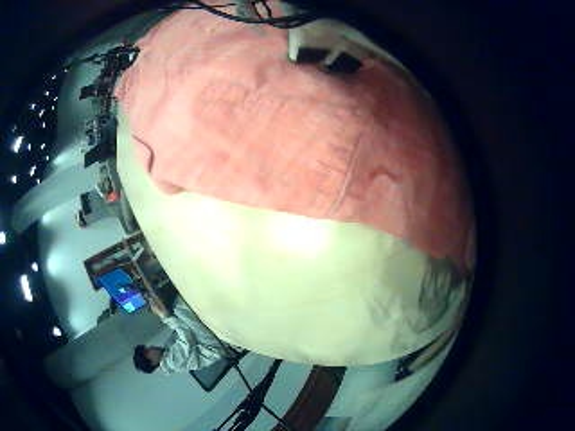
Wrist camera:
**Work out how far point (155, 343) is from the camera's viewpoint. Answer in cm. Roughly is fine. Answer in JSON.**
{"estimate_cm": 159}

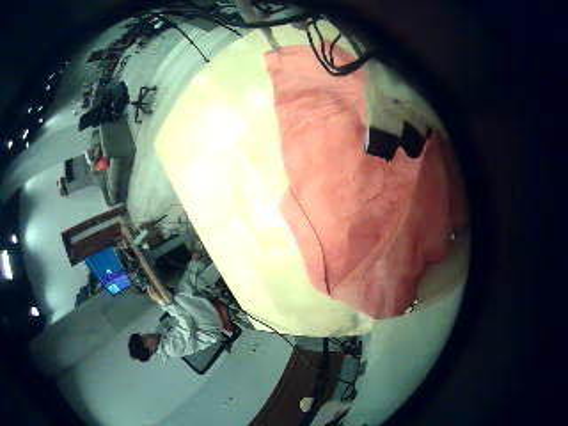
**Work out how far point (252, 151) is from the camera's viewpoint. Answer in cm. Roughly is fine. Answer in JSON.**
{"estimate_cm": 21}

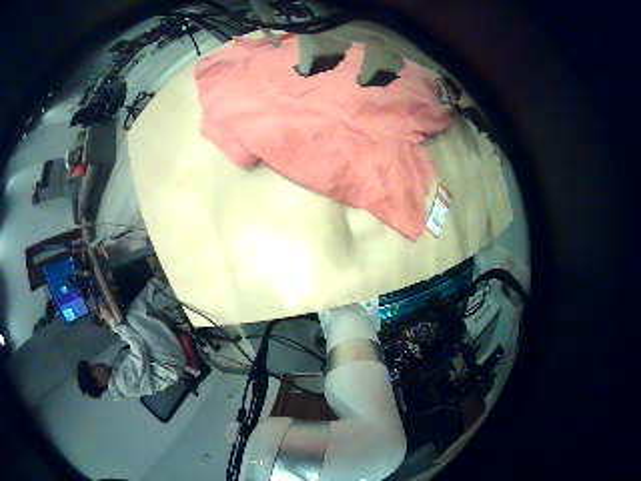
**Work out how far point (185, 283) is from the camera's viewpoint. Answer in cm. Roughly is fine. Answer in JSON.**
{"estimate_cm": 38}

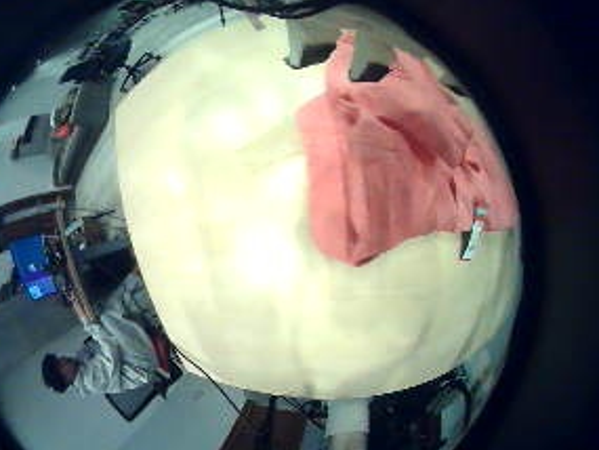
**Work out how far point (139, 301) is from the camera's viewpoint. Answer in cm. Roughly is fine. Answer in JSON.**
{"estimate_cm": 54}

